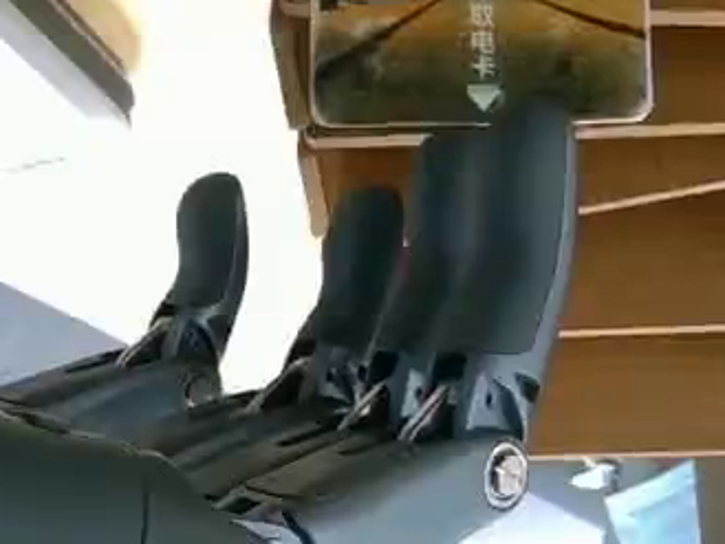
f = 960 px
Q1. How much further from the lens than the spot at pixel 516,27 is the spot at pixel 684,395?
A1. Something like 0.08 meters.

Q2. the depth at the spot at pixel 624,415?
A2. Looks like 0.23 meters.

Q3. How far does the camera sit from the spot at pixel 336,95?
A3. Maybe 0.15 meters.

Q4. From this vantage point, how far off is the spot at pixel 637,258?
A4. It's roughly 0.21 meters from the lens.

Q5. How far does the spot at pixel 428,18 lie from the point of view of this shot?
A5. That's 0.15 meters.

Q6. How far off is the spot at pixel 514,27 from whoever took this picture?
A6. 0.15 meters, roughly.

